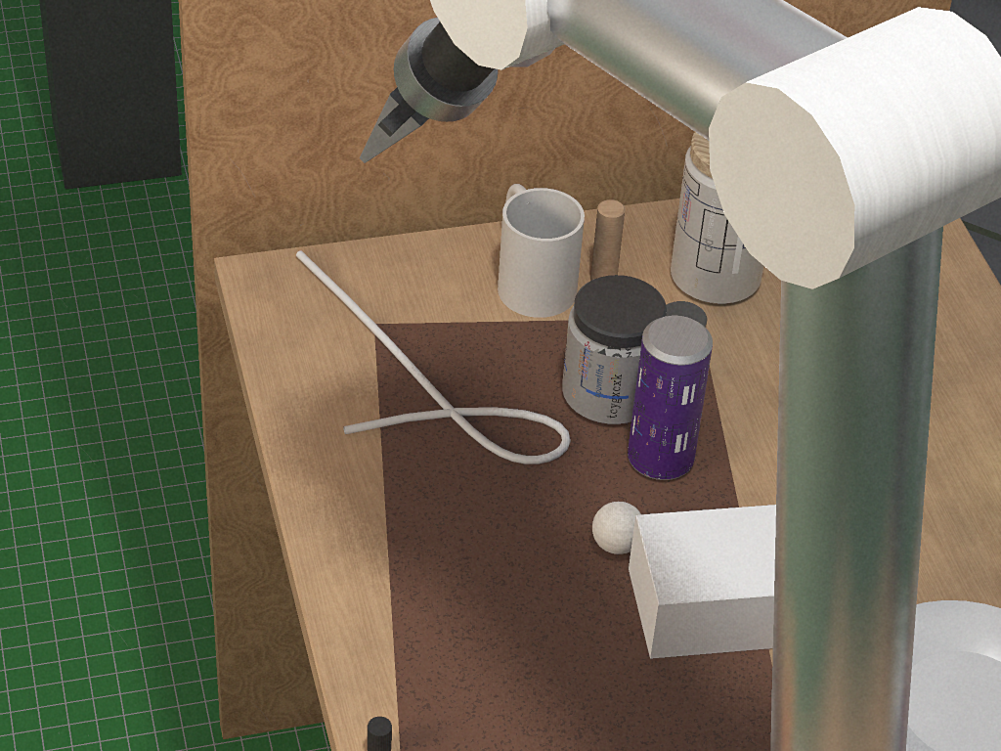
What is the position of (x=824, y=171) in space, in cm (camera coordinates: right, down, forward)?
(14.7, -9.2, 104.3)

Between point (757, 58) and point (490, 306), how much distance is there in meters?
0.846

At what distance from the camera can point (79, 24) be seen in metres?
2.974

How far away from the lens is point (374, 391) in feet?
6.102

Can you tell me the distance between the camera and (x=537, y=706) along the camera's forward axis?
5.378ft

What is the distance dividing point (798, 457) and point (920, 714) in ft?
1.726

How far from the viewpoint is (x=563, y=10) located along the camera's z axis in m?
1.215

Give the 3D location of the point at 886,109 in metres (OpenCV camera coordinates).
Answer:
(0.176, -0.121, 1.049)

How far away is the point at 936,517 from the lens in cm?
179.1

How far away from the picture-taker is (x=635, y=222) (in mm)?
2028

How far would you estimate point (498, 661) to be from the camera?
1.667 meters

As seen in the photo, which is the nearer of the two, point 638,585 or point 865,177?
point 865,177

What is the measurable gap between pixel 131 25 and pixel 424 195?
108.3 cm

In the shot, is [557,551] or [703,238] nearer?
[557,551]

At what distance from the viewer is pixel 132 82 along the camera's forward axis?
305.7 centimetres

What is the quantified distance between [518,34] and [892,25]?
0.225 metres

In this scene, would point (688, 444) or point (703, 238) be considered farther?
point (703, 238)
